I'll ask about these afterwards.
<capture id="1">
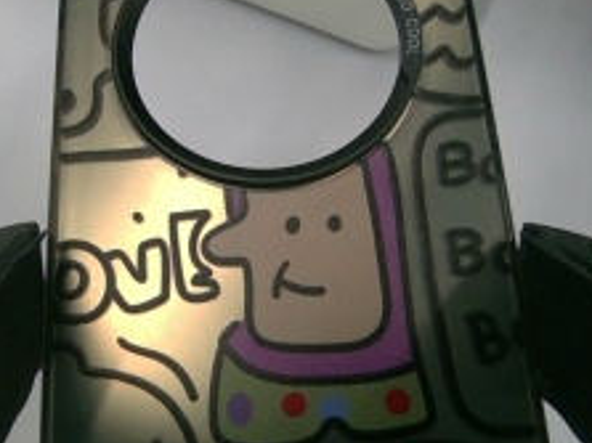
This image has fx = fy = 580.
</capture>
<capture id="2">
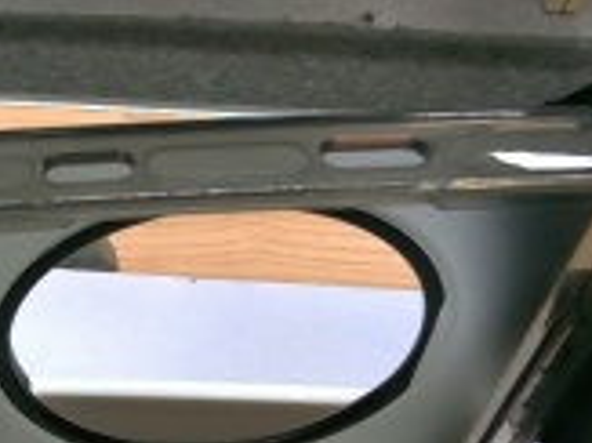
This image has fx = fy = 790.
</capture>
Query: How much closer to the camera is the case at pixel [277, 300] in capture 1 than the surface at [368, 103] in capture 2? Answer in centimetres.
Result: 123.0 cm.
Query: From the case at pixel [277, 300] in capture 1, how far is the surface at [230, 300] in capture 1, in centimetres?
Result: Around 0.7 cm.
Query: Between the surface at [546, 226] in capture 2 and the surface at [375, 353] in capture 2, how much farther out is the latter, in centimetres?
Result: Around 18.1 cm.
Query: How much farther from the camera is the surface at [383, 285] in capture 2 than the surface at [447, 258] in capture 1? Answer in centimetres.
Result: 18.8 cm.
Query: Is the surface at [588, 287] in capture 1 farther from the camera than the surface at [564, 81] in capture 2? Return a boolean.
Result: False
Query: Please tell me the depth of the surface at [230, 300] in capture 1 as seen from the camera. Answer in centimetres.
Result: Around 8.5 cm.
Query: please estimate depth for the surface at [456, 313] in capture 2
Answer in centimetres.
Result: Around 7.8 cm.
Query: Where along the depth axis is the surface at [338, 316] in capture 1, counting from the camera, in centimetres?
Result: Around 8.5 cm.
